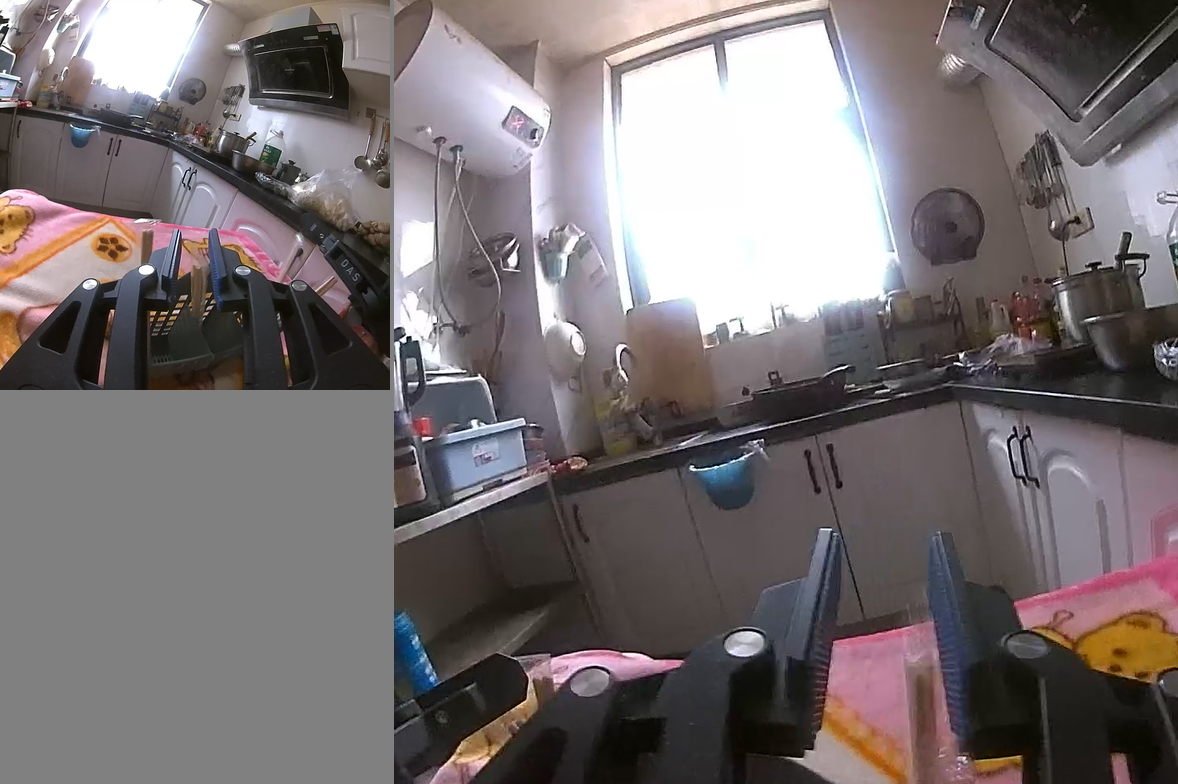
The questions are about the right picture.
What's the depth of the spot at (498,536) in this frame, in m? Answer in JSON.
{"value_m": 1.50}

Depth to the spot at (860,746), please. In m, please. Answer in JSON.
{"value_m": 0.31}

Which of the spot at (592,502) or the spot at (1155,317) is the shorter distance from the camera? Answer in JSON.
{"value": "spot at (1155,317)"}

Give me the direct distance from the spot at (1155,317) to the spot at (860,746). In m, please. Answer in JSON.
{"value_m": 0.72}

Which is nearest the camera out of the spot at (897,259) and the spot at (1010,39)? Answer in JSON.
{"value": "spot at (1010,39)"}

